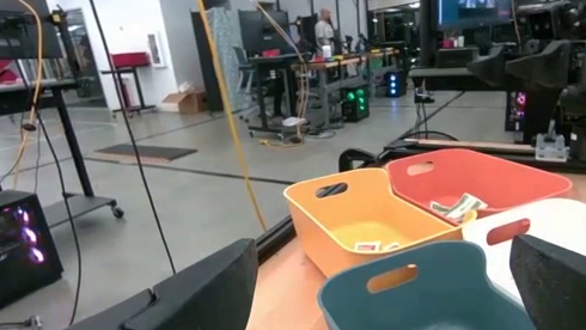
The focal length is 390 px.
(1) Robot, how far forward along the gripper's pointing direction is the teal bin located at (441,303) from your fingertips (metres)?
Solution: 0.185 metres
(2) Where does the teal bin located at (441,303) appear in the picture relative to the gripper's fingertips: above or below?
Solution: below
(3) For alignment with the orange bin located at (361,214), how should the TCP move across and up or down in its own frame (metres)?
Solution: right: 0.011 metres; down: 0.167 metres
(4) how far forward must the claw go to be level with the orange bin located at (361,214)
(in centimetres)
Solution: 38.7 centimetres
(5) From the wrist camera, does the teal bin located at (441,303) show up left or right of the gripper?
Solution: right
